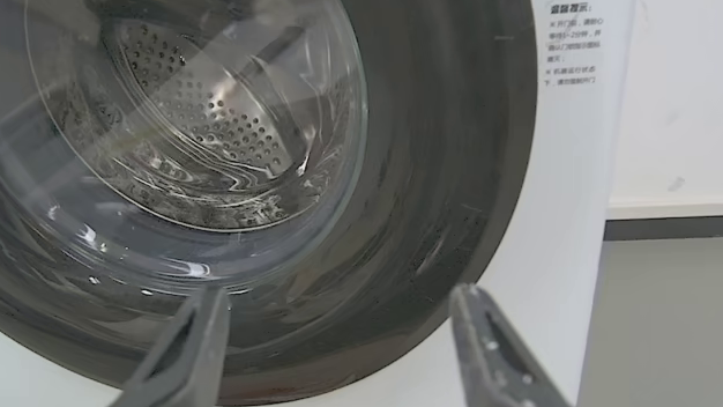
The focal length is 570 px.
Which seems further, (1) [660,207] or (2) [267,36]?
(1) [660,207]

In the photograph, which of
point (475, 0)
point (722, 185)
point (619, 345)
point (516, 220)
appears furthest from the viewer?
point (722, 185)

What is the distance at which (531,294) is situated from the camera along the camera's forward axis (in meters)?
0.439

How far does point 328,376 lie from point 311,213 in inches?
5.30

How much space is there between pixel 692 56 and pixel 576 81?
2.481ft

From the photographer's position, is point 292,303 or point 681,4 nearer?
point 292,303

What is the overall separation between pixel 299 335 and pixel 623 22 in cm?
30.6

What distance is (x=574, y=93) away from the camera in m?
0.367

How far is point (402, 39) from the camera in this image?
1.127ft

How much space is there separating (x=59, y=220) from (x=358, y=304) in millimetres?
259

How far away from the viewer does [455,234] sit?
1.240 ft

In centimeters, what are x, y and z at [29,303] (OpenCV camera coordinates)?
(-28.5, 8.4, 46.4)

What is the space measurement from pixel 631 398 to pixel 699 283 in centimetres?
32.0

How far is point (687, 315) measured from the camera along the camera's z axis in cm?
90.3

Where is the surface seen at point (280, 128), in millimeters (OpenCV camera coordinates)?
(-64, -57, 445)

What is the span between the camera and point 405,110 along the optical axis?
0.363m

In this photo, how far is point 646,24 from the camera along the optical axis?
0.951m

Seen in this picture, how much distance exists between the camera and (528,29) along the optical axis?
1.039 feet

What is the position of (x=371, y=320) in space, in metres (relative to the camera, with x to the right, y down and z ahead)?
(0.007, 0.089, 0.425)

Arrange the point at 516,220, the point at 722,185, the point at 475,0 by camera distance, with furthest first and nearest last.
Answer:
the point at 722,185 > the point at 516,220 > the point at 475,0

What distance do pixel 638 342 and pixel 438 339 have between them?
53.1cm

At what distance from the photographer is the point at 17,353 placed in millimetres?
527

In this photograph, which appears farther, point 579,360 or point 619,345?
point 619,345
